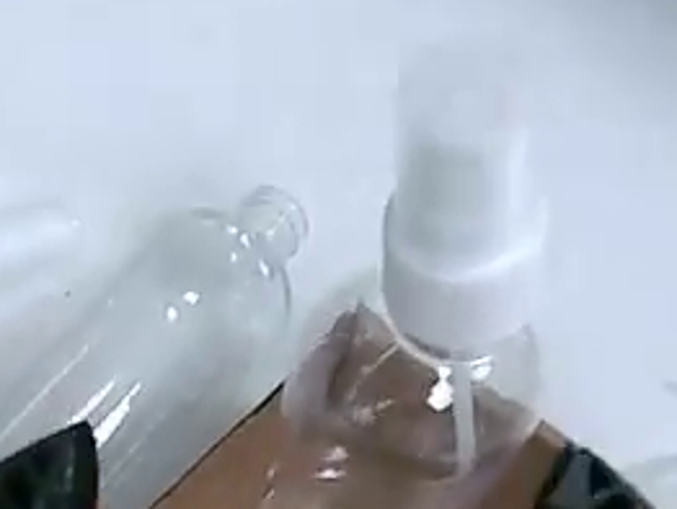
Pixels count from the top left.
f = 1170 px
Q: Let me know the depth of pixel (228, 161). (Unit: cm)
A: 35.1
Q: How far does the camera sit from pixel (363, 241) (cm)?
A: 34.2
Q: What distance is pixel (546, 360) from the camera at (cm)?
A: 32.6
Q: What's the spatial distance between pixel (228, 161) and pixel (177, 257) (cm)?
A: 4.0
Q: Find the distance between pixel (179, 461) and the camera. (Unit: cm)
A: 28.7
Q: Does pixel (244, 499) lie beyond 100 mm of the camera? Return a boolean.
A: True
